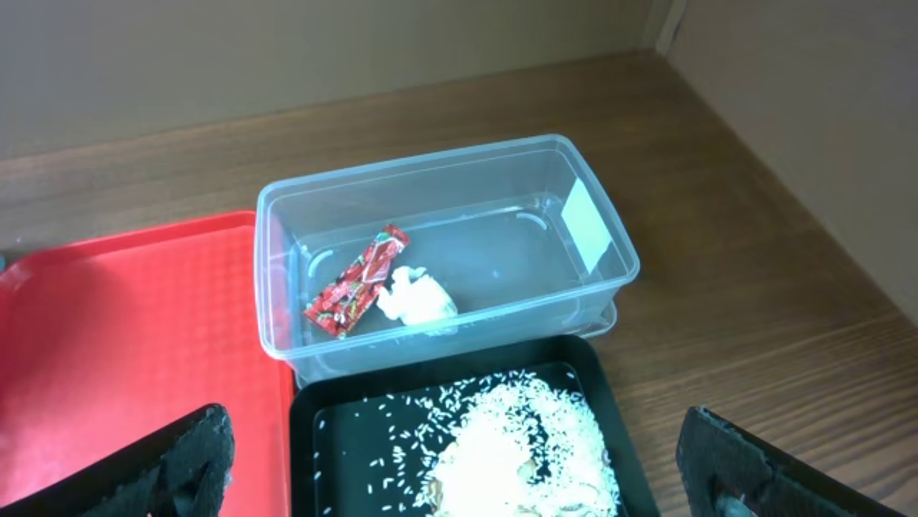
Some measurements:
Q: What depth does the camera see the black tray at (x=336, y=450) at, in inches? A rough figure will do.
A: 16 in
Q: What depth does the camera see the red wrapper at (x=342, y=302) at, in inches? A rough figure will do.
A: 18 in
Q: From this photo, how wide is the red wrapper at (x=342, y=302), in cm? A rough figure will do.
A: 4 cm
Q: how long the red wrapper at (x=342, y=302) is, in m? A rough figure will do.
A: 0.13 m
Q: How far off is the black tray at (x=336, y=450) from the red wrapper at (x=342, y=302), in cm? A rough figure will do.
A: 14 cm
